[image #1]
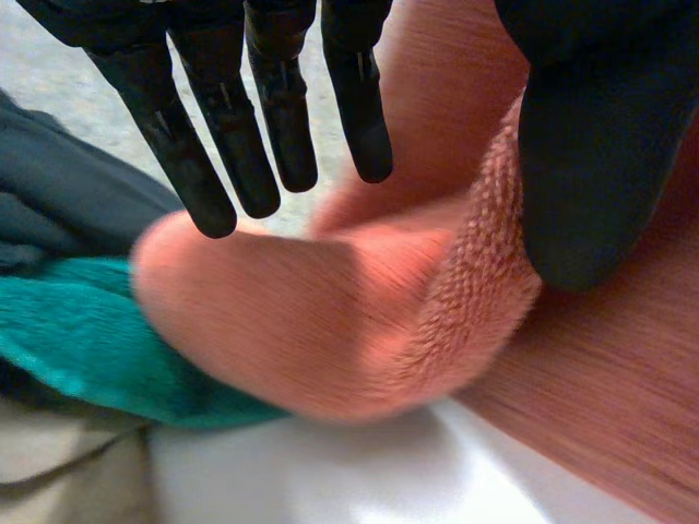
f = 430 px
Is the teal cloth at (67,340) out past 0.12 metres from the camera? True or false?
true
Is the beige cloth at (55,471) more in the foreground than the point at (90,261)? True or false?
true
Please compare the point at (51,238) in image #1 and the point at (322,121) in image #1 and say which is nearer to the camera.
point at (51,238) in image #1
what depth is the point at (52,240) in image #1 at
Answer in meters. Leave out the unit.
0.213
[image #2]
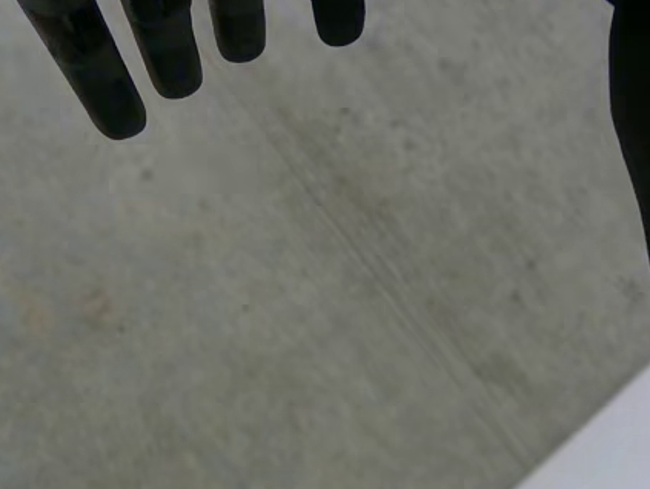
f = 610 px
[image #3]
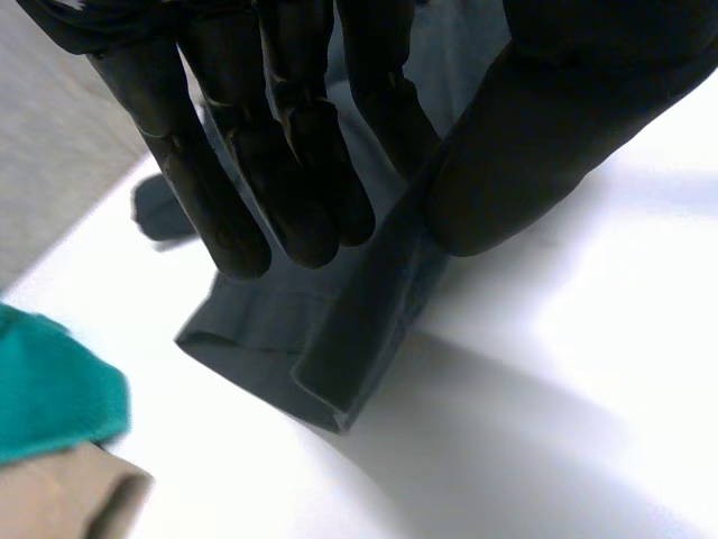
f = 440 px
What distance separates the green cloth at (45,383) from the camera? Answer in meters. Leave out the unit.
0.288
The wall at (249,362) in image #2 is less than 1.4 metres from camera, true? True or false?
true
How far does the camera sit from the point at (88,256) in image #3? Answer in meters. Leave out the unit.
0.533
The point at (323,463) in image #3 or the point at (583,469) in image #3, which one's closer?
point at (583,469) in image #3
